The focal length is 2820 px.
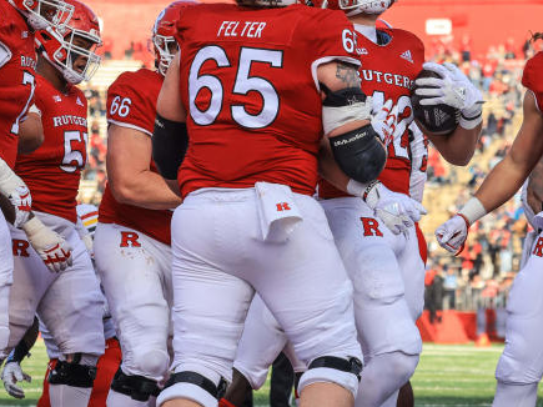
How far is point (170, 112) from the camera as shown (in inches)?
355

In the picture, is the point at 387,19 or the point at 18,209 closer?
the point at 18,209

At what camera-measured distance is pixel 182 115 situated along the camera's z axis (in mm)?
9049

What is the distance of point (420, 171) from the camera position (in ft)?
38.9

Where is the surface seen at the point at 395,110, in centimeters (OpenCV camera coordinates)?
(47, -35, 1061)

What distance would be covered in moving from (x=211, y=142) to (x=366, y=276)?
3.16 ft

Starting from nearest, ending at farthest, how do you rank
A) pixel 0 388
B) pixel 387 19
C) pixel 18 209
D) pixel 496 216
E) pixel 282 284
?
pixel 282 284, pixel 18 209, pixel 0 388, pixel 496 216, pixel 387 19

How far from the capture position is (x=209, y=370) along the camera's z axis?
850 cm

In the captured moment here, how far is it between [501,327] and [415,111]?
1191 inches

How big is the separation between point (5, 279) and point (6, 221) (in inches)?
24.1

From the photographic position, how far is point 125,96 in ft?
36.6

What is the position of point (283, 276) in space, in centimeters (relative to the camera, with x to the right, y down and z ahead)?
(4, 22, 848)

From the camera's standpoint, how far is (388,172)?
35.3 ft

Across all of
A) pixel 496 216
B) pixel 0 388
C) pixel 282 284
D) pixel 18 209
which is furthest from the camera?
pixel 496 216

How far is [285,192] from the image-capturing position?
27.7 feet

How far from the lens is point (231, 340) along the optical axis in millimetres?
8622

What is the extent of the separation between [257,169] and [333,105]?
0.35m

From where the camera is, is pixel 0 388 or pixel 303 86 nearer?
pixel 303 86

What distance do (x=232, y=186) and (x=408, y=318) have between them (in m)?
1.21

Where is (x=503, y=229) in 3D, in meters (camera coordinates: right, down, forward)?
(3.79, 0.42, 45.98)

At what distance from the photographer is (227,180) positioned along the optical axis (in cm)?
853

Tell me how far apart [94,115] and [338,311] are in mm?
42792

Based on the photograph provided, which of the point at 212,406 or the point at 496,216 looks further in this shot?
the point at 496,216
